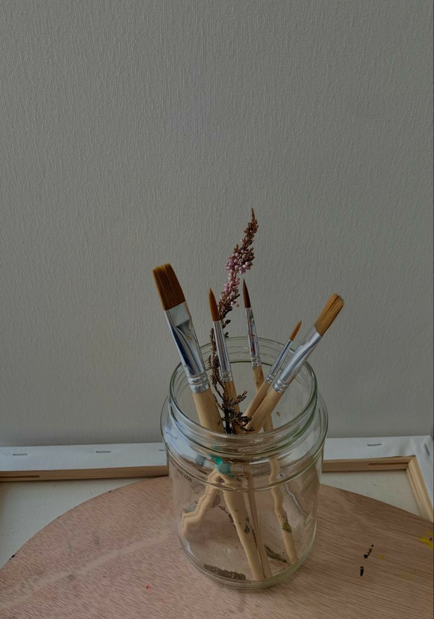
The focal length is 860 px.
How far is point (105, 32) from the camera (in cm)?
46.2
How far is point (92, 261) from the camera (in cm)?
53.0
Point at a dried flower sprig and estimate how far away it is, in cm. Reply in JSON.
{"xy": [224, 309], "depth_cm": 46.1}
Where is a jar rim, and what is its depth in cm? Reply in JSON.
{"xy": [250, 437], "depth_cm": 45.8}
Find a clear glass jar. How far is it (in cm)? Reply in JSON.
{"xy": [247, 478], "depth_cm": 47.7}
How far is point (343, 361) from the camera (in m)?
0.59
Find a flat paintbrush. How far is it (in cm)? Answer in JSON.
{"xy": [205, 400], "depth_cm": 45.6}
